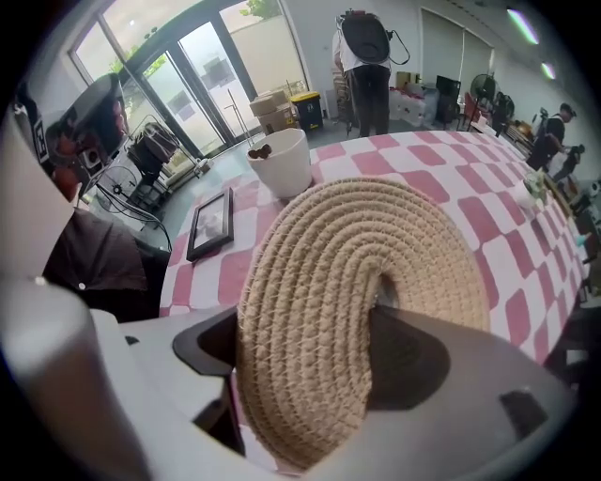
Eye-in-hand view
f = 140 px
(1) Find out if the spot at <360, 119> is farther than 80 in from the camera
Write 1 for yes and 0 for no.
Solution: 0
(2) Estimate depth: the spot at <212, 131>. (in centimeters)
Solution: 204.4 cm, roughly.
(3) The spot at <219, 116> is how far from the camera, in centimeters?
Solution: Estimated at 184.9 cm.
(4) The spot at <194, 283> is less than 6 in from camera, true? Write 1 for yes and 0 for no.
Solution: 0
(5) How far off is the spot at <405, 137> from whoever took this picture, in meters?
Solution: I'd say 0.266 m.
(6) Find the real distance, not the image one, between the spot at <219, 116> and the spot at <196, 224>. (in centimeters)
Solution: I get 298.8 cm.
